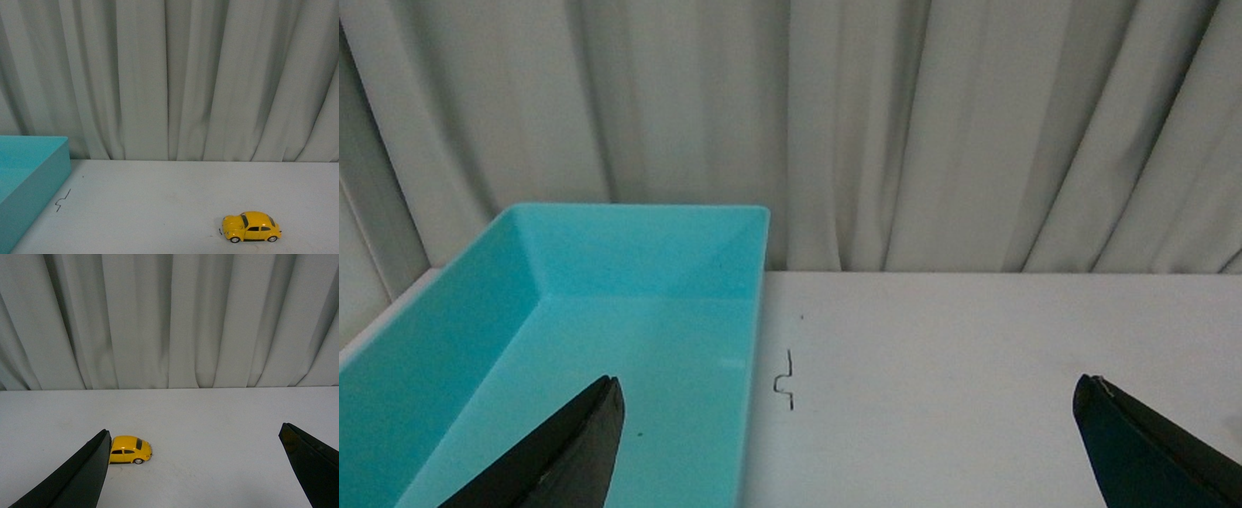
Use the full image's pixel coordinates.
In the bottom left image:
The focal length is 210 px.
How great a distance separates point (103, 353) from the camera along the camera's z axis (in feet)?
1.831

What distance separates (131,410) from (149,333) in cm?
20.0

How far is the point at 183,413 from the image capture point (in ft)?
1.750

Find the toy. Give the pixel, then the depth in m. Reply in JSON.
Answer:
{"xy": [130, 449], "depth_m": 0.375}

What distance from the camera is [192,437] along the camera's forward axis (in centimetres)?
46.0

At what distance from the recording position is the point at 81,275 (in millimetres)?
443

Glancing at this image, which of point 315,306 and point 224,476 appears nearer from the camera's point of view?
point 224,476

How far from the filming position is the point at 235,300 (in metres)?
0.455

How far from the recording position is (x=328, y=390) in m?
0.609

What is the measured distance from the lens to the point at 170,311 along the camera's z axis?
498mm

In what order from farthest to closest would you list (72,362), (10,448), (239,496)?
(72,362), (10,448), (239,496)

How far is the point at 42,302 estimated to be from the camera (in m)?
0.466

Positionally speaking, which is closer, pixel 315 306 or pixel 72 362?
pixel 315 306

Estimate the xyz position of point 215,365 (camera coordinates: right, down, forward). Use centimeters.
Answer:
(12.5, -5.0, 57.8)

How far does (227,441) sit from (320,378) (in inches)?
14.75

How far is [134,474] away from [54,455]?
0.176 m

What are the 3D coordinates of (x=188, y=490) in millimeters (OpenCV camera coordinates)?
(32, 182, 356)

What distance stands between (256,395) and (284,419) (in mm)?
112
